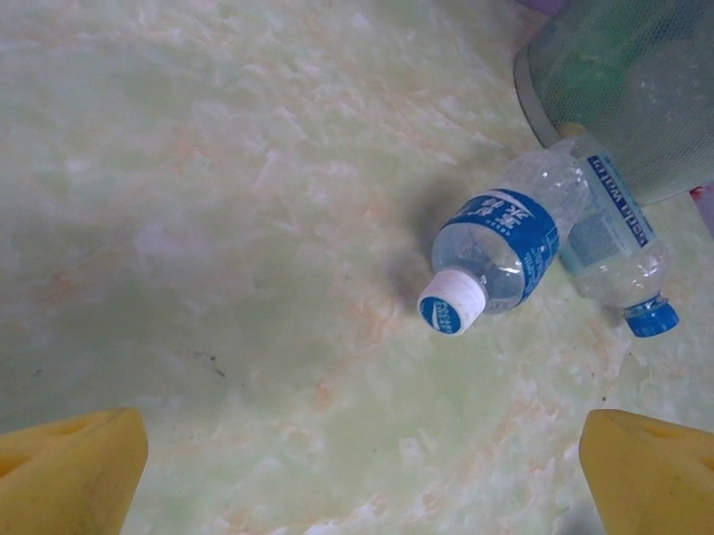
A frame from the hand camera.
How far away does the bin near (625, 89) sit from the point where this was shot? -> Its depth is about 34.2 cm.
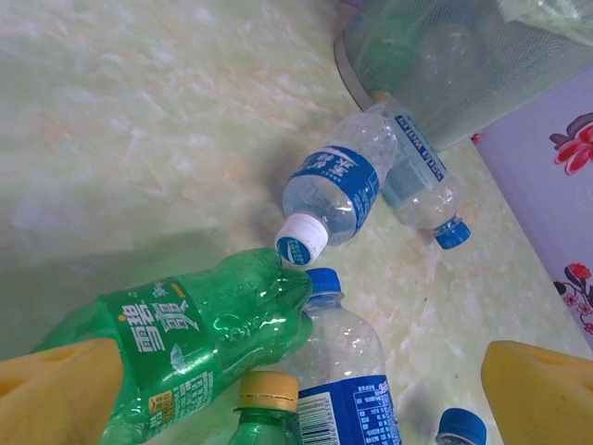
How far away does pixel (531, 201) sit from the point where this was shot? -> Its depth is about 62.3 cm.
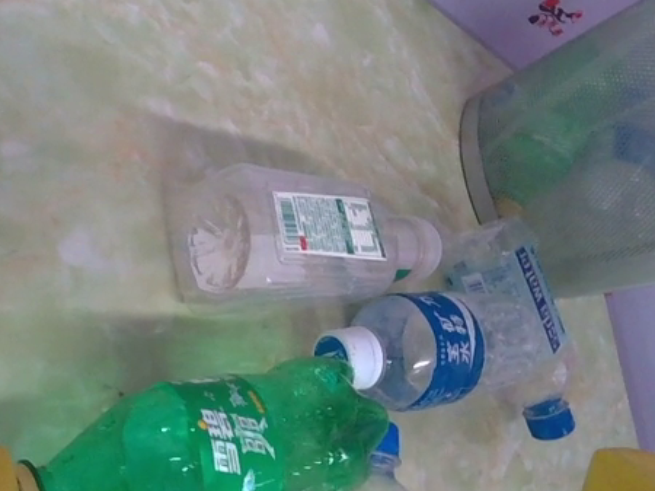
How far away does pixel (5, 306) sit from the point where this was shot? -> Its depth is about 20.0 cm.
